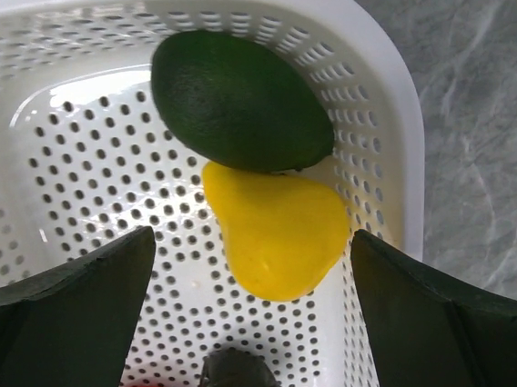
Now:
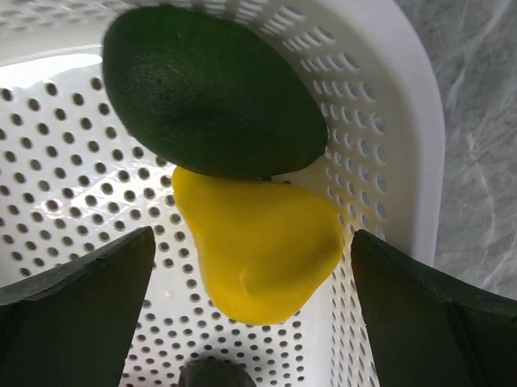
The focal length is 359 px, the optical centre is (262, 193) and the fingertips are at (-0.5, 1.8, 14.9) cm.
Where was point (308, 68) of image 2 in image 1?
[316, 80]
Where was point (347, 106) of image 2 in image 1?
[348, 109]
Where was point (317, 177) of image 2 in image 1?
[326, 174]
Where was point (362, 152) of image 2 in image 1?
[362, 146]
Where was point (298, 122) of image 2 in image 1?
[307, 122]
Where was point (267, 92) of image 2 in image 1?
[281, 96]
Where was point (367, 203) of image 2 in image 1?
[368, 190]
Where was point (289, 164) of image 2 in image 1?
[302, 159]
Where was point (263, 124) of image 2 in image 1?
[278, 121]
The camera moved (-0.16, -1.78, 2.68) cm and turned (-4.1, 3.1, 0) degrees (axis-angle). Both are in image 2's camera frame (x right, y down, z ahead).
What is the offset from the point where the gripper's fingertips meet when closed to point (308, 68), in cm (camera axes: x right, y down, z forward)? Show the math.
Match in image 1: (316, 80)
Lens distortion: small
Corrected for the turn = (316, 80) rotated by (4.1, -3.1, 0) degrees = (297, 52)
Parallax in y = 52 - 68 = -16 px
Pixels from centre = 52 - 193 = -141 px
Depth = (focal length * move down - pixels from centre * move ahead) / parallax = (359 * (-1.78) - (-141) * 2.68) / (-16) = (-639.02 - (-377.88)) / (-16) = -261.14 / (-16) = 16.3 cm
Right of the camera = (x - centre x) * depth / focal length = (308 - 262) * 16.3 / 359 = 2.1 cm
Down from the camera = (y - centre y) * depth / focal length = (68 - 193) * 16.3 / 359 = -5.7 cm
Offset = (right, down, depth) - fingertips = (2.1, -5.7, 16.3) - (-0.5, 1.8, 14.9) = (2.6, -7.5, 1.4) cm
Would closing now pinch that exact spot? no
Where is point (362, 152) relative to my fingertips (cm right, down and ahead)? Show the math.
Match in image 1: (362, 146)
Lens distortion: small
Corrected for the turn = (362, 146) rotated by (4.1, -3.1, 0) degrees = (342, 120)
Parallax in y = 120 - 152 = -32 px
Pixels from centre = 120 - 193 = -73 px
Depth = (focal length * move down - pixels from centre * move ahead) / parallax = (359 * (-1.78) - (-73) * 2.68) / (-32) = (-639.02 - (-195.64)) / (-32) = -443.38 / (-32) = 13.9 cm
Right of the camera = (x - centre x) * depth / focal length = (362 - 262) * 13.9 / 359 = 3.9 cm
Down from the camera = (y - centre y) * depth / focal length = (152 - 193) * 13.9 / 359 = -1.6 cm
Offset = (right, down, depth) - fingertips = (3.9, -1.6, 13.9) - (-0.5, 1.8, 14.9) = (4.4, -3.4, -1.0) cm
Would closing now pinch that exact spot? no
